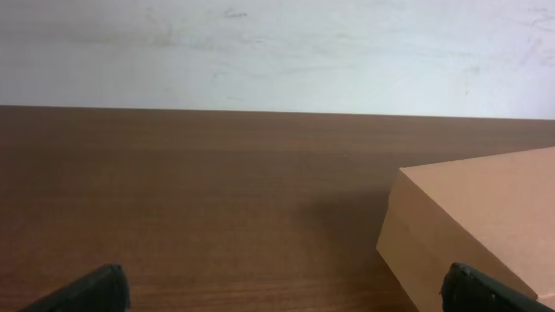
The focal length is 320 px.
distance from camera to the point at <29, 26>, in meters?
0.540 meters or so.
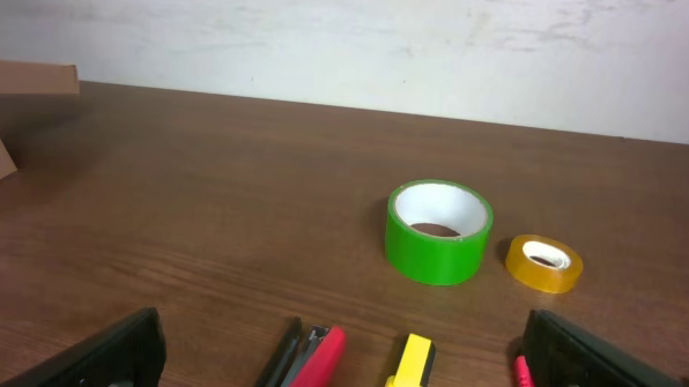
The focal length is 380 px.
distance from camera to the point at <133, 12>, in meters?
0.644 meters or so.
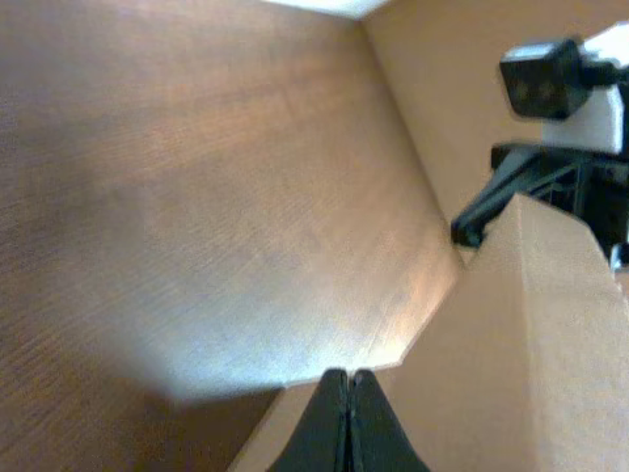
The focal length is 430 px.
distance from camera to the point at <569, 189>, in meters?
0.233 meters or so.
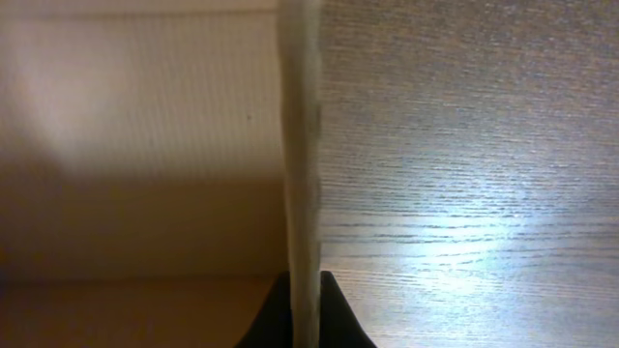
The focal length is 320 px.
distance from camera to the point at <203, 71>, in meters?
0.126 meters or so.
